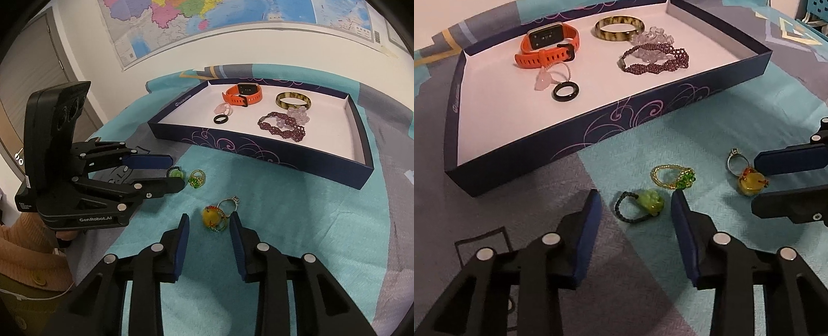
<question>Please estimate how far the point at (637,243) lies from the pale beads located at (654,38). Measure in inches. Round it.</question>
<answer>8 in</answer>
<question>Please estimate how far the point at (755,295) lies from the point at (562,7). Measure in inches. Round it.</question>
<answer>16 in</answer>
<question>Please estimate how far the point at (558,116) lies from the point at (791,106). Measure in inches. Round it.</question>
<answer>9 in</answer>
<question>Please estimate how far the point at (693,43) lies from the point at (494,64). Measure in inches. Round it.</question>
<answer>9 in</answer>
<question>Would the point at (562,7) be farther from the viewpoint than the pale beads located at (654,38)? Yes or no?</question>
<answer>Yes</answer>
